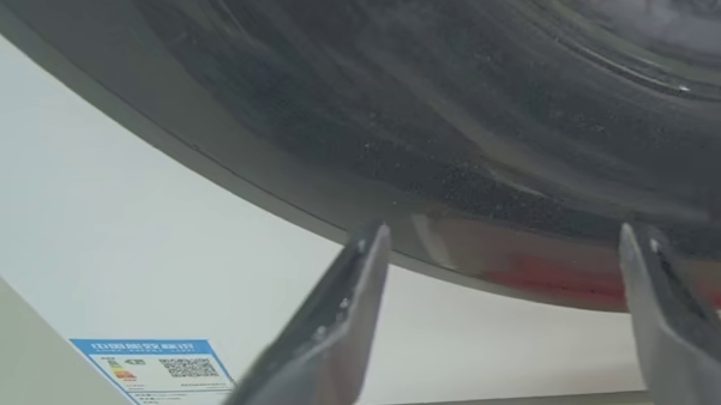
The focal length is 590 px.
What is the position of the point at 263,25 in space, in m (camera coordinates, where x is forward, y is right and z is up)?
(0.179, -0.027, 0.050)

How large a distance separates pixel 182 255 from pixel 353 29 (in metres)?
0.16

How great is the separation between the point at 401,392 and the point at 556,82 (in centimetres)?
27.3

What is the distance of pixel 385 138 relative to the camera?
7.93 inches

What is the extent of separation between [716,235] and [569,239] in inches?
2.34

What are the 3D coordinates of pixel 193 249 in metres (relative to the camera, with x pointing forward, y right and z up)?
(0.290, -0.074, -0.022)

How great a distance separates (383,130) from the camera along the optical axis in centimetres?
20.0

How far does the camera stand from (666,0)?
18.6cm

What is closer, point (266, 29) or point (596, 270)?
point (266, 29)

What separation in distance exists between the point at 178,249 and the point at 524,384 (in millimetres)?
239

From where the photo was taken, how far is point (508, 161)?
20.4cm

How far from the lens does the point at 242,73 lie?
0.19 m

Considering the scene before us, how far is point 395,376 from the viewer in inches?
14.96

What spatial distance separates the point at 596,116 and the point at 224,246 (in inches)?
6.97

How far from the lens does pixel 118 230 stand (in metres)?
0.28

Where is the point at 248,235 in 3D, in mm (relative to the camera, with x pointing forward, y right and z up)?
(277, -48, -15)

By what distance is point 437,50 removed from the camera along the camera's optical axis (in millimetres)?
186

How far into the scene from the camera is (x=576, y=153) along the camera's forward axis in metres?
0.20

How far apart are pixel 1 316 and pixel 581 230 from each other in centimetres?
46.1
